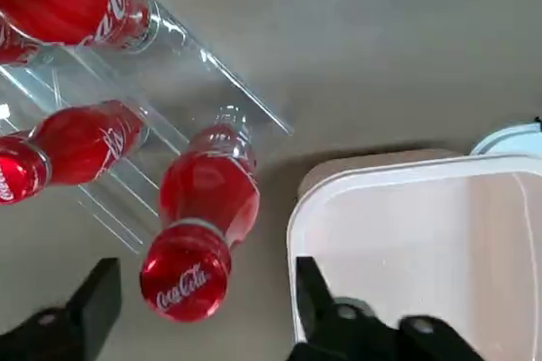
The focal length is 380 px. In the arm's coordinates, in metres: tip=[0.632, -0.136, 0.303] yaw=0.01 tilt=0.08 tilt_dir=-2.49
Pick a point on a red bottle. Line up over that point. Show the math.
Red bottle: pixel (77, 143)
Spot straight below the gripper: (210, 265)
Gap right in the picture ≈ -0.091 m
Gap up in the picture ≈ 0.037 m
Picture right, in the arm's axes = (cos(yaw), sin(yaw)) = (cos(0.01), sin(0.01)) = (1.000, 0.010)
Picture up, in the arm's axes = (-sin(yaw), cos(yaw)) = (-0.010, 1.000)
Move = gap right × picture right + gap up × picture up = -0.091 × (1.000, 0.010) + 0.037 × (-0.010, 1.000) = (-0.091, 0.036) m
Target = tip + move = (0.632, -0.136) + (-0.091, 0.036) = (0.541, -0.100) m
Distance to move = √((-0.091)² + 0.036²) = 0.098 m
Already lined up (within 0.02 m)? 0.098 ≥ 0.02, so no
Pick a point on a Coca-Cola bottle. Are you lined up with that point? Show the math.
Coca-Cola bottle: pixel (209, 190)
Spot straight below the gripper: (210, 265)
Gap right in the picture ≈ -0.001 m
Gap up in the picture ≈ 0.030 m
Picture right, in the arm's axes = (cos(yaw), sin(yaw)) = (cos(0.01), sin(0.01)) = (1.000, 0.010)
Picture up, in the arm's axes = (-sin(yaw), cos(yaw)) = (-0.010, 1.000)
Move = gap right × picture right + gap up × picture up = -0.001 × (1.000, 0.010) + 0.030 × (-0.010, 1.000) = (-0.001, 0.030) m
Target = tip + move = (0.632, -0.136) + (-0.001, 0.030) = (0.631, -0.106) m
Distance to move = √((-0.001)² + 0.030²) = 0.030 m
Lined up (within 0.02 m)? 0.030 ≥ 0.02, so no
